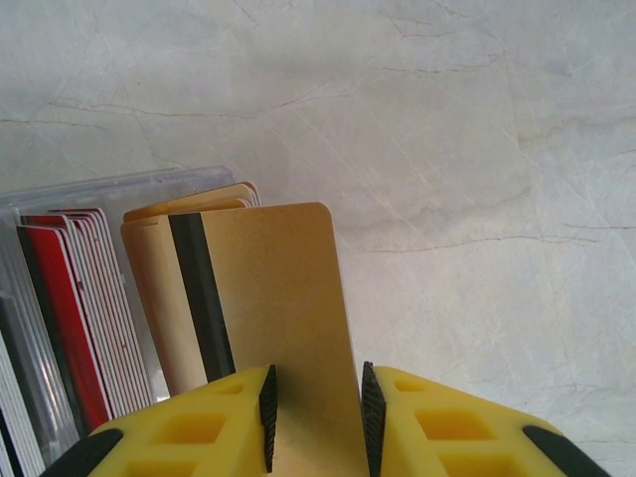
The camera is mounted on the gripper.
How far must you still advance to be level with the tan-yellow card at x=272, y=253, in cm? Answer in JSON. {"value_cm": 0.6}
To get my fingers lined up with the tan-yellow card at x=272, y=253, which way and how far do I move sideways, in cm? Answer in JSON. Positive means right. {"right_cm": -1.0}
